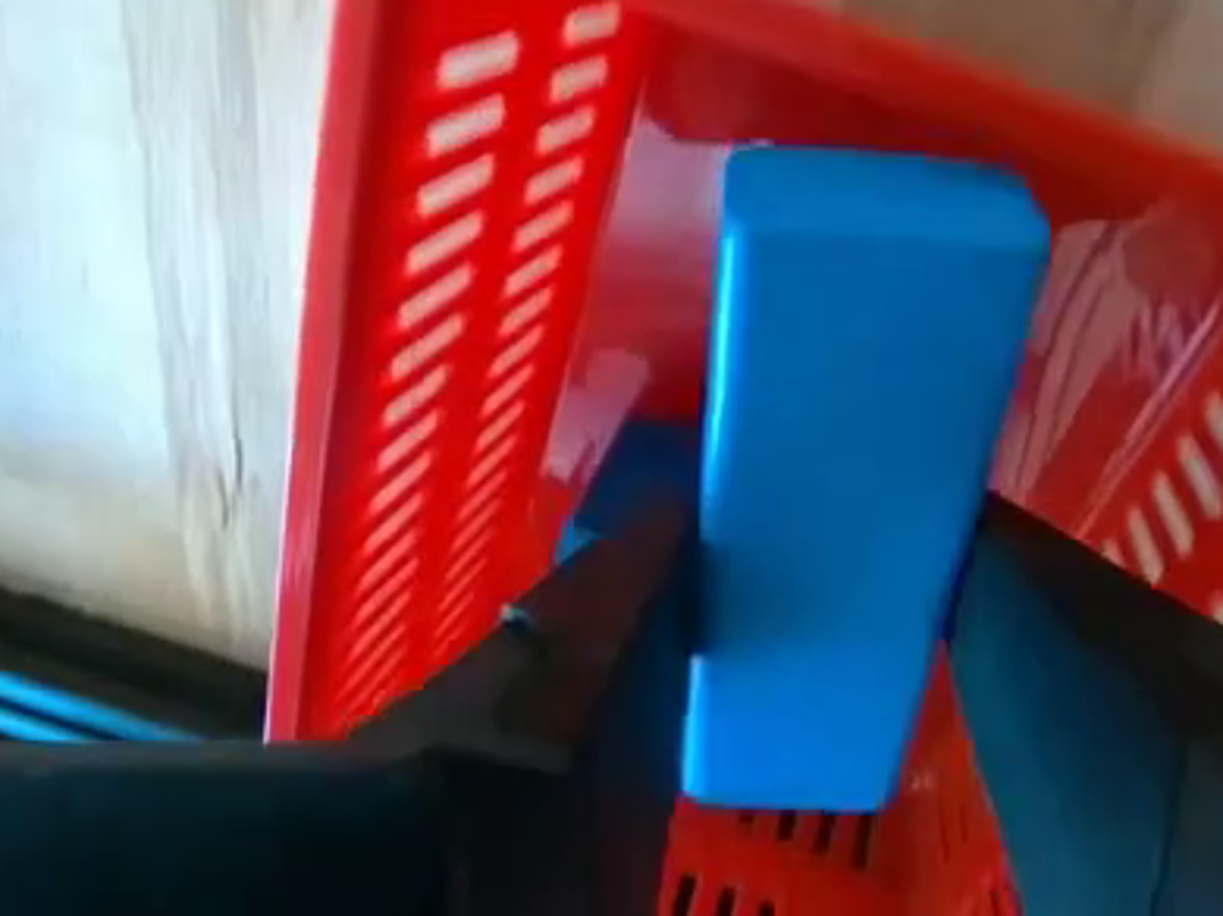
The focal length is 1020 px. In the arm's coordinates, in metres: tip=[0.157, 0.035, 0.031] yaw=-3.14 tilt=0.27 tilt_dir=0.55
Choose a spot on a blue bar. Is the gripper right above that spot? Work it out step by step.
Blue bar: at (854, 443)
Spot straight below the gripper: (825, 538)
Gap right in the image ≈ 0.004 m
Gap up in the image ≈ 0.023 m
Image right, in the arm's axes = (cos(yaw), sin(yaw)) = (cos(-3.14), sin(-3.14)) = (-1.000, -0.002)
Image up, in the arm's axes = (-sin(yaw), cos(yaw)) = (0.002, -1.000)
Move = gap right × image right + gap up × image up = 0.004 × (-1.000, -0.002) + 0.023 × (0.002, -1.000) = (-0.004, -0.023) m
Target = tip + move = (0.157, 0.035) + (-0.004, -0.023) = (0.153, 0.012) m
Distance to move = √((-0.004)² + (-0.023)²) = 0.023 m
Lined up (within 0.02 m)? 0.023 ≥ 0.02, so no
